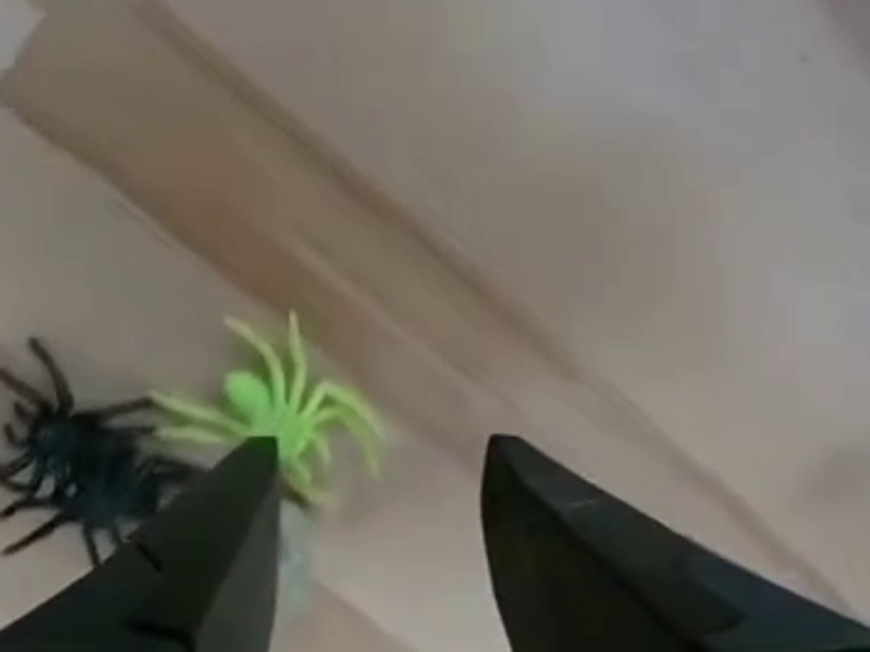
Prompt: Which side edge of the image does the black spider @ [79, 471] fail to be nearer to than the yellow-green spider @ [283, 410], left or right?
Response: Right

Prompt: Which side edge of the image does the yellow-green spider @ [283, 410] manage to be nearer to than the black spider @ [79, 471], left or right?
Response: Right

